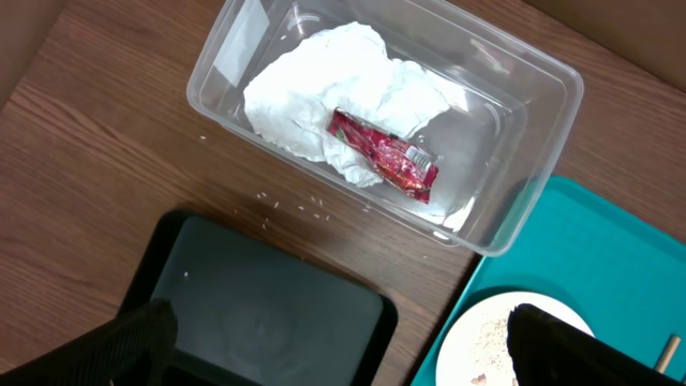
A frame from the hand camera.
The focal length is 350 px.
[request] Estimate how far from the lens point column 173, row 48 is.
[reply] In camera coordinates, point column 173, row 48 has a depth of 406 mm.
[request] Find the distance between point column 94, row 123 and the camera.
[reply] The distance from the camera to point column 94, row 123 is 401 mm.
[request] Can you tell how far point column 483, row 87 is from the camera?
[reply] The estimated depth of point column 483, row 87 from the camera is 398 mm.
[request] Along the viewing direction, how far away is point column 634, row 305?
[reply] The camera is separated from point column 634, row 305 by 411 mm.
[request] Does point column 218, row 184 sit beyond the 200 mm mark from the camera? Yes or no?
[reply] yes
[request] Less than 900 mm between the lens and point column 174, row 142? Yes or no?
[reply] yes
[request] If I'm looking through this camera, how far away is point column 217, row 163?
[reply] From where the picture was taken, point column 217, row 163 is about 403 mm away.
